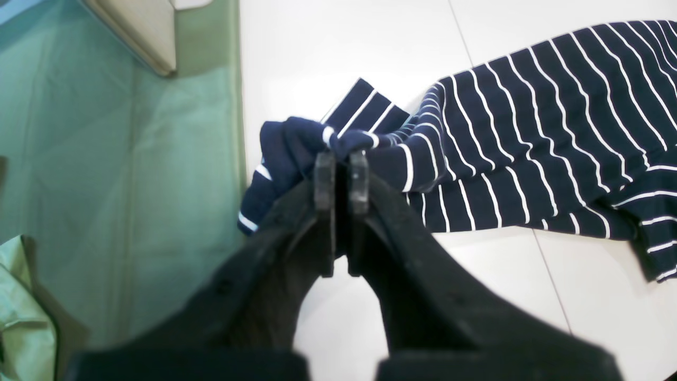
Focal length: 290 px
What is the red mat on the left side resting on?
The mat is green, not red; it's on a white surface
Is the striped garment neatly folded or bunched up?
Bunched up and crumpled
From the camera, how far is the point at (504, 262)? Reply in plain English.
The point at (504, 262) is at a depth of 296 mm.
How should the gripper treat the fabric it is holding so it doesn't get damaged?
Grip gently and avoid yanking
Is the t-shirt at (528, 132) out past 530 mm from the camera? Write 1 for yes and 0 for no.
0
